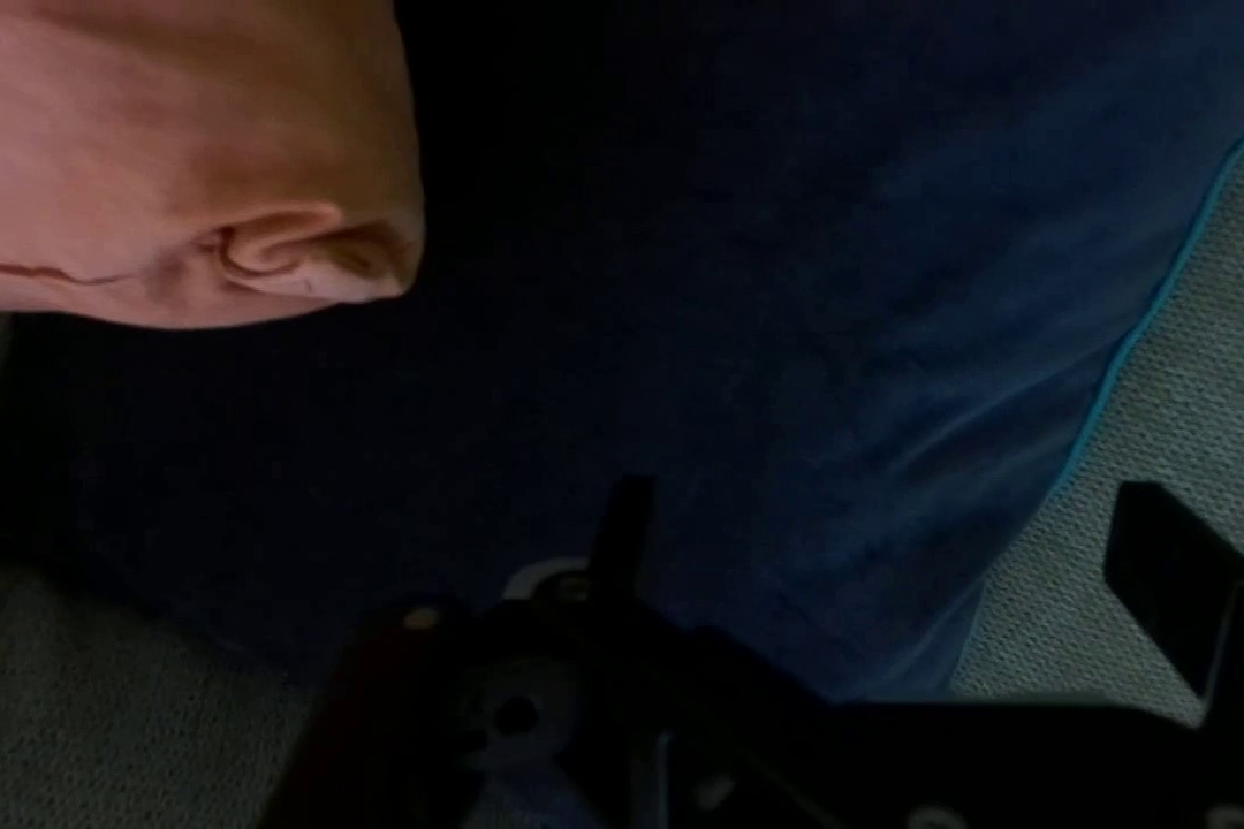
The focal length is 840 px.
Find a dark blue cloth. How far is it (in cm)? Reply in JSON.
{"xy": [809, 217], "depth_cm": 20.5}
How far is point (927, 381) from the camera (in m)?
0.220
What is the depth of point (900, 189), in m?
0.204
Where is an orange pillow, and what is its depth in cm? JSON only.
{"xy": [199, 203], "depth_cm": 14.1}
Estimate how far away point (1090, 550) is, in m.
0.292
